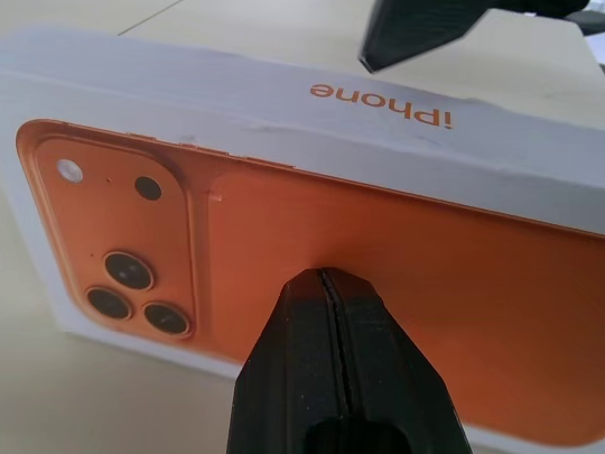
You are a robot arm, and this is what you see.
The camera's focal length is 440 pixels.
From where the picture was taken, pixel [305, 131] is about 8.4 cm away.
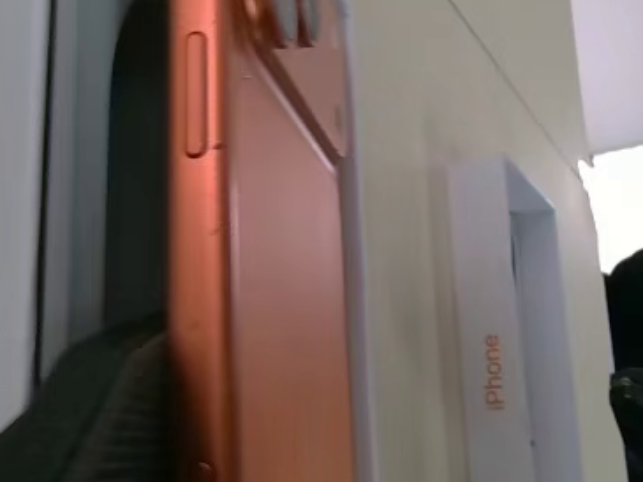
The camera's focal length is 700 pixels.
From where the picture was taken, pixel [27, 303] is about 8.8 cm away.
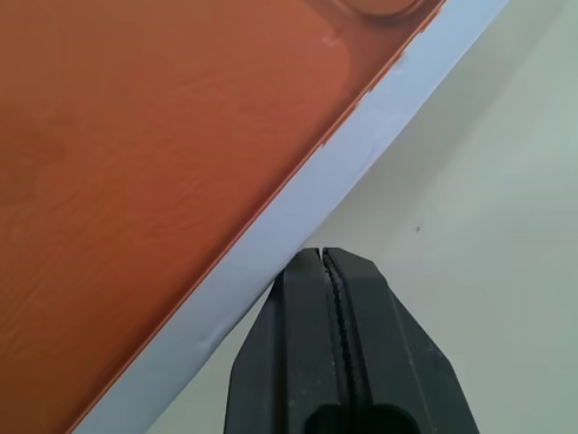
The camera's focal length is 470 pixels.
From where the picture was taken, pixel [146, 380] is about 7.9 cm away.
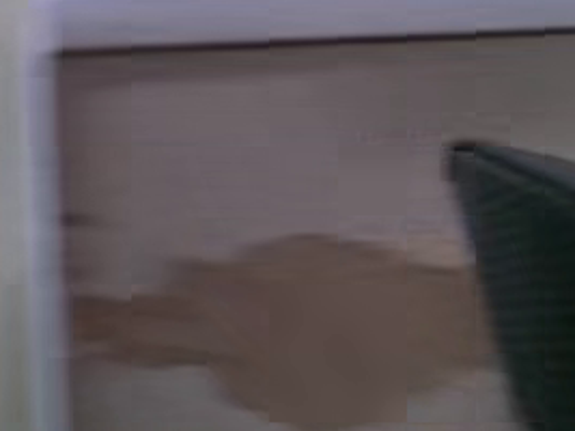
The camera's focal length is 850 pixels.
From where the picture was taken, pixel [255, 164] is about 14.3 cm away.
